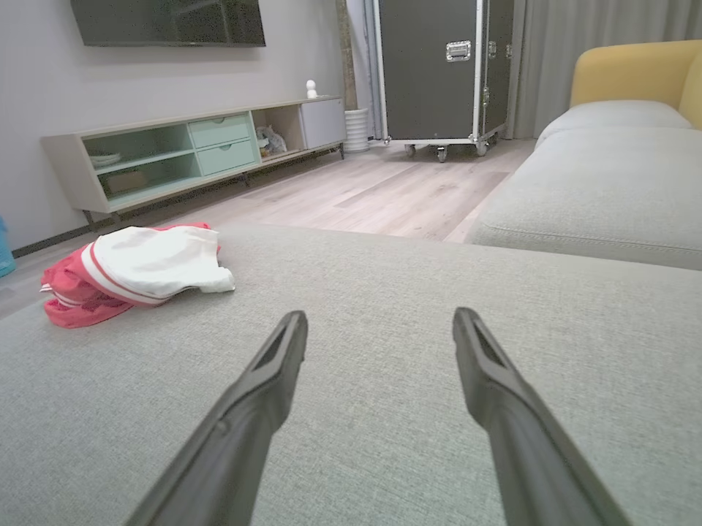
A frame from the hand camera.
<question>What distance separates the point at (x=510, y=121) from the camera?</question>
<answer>327.5 centimeters.</answer>
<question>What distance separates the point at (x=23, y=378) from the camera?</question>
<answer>31.9 centimeters.</answer>
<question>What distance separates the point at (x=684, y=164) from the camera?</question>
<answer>70.0 centimeters.</answer>
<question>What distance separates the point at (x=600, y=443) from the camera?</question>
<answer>17.6 centimeters.</answer>
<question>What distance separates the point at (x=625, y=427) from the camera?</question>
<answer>18.2 centimeters.</answer>
